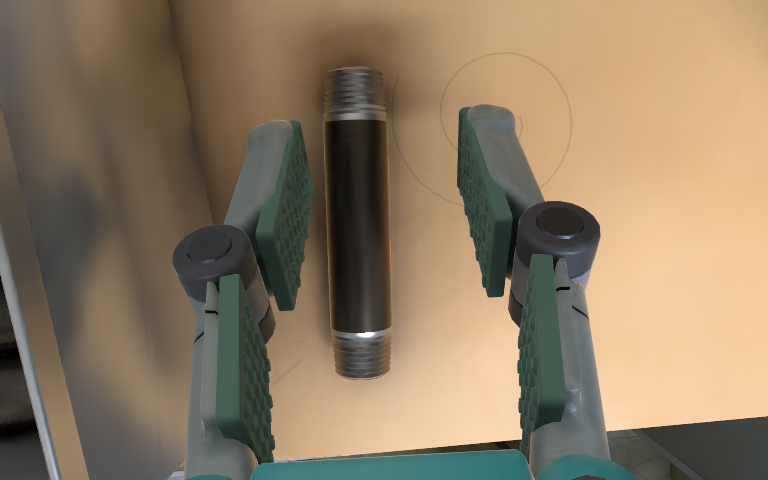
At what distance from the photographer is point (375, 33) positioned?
18.6 cm

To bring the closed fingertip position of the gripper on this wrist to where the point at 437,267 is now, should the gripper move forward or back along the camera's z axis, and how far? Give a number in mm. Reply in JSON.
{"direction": "forward", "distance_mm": 58}

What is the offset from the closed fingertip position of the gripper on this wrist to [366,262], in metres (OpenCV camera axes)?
(-0.006, 0.021, 0.038)

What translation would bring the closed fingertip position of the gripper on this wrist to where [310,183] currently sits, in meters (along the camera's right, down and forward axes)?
(-0.020, -0.001, 0.013)

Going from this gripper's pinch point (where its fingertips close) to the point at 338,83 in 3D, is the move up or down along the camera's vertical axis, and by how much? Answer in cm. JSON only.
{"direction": "up", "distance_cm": 3.5}

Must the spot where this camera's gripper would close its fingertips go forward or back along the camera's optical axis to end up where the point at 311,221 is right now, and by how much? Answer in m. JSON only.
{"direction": "forward", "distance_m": 0.059}

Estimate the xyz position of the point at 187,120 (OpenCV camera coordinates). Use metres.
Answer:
(-0.068, -0.042, 0.188)

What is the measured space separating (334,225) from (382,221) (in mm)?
16

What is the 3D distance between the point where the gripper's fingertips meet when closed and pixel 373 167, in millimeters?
38

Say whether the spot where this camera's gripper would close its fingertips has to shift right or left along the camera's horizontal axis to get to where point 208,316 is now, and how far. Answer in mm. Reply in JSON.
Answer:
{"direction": "left", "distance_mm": 30}

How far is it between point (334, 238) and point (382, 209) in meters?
0.018

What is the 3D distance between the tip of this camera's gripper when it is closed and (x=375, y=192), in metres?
0.038

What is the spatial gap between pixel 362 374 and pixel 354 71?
0.098 m

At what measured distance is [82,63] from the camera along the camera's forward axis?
5.18 inches

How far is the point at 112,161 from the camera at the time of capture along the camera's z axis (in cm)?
13.7

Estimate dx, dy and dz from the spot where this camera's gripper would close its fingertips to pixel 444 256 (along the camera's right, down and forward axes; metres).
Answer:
(0.022, 0.020, 0.057)

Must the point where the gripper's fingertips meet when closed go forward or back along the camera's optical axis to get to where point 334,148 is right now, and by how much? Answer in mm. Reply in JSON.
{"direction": "forward", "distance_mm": 36}

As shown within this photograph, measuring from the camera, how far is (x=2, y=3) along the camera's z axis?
4.24 inches

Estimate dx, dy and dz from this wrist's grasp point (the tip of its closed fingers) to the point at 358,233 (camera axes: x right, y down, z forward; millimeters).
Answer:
(-8, 12, 37)

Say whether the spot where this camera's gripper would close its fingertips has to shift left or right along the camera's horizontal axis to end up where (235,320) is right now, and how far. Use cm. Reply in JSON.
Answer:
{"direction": "left", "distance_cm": 2.5}
